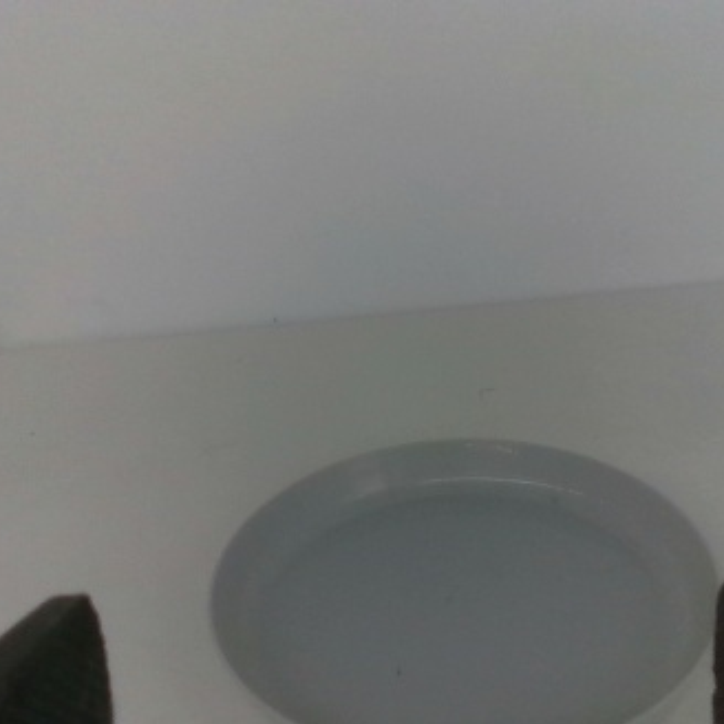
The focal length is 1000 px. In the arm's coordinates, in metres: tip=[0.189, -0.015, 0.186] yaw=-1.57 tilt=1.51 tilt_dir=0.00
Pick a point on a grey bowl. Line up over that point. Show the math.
Grey bowl: pixel (469, 597)
Where the gripper would land: below the picture
Offset right in the picture ≈ 0.020 m
Offset up in the picture ≈ 0.221 m
Picture right, in the arm's axes = (cos(yaw), sin(yaw)) = (cos(-1.57), sin(-1.57)) = (0.001, -1.000)
Picture up, in the arm's axes = (-sin(yaw), cos(yaw)) = (1.000, 0.001)
Move = offset right × picture right + offset up × picture up = 0.020 × (0.001, -1.000) + 0.221 × (1.000, 0.001) = (0.221, -0.020) m
New position = tip + move = (0.189, -0.015) + (0.221, -0.020) = (0.410, -0.035) m
Length of the move = √(0.221² + (-0.020)²) = 0.222 m
Lined up already (within 0.02 m)? 0.222 ≥ 0.02, so no
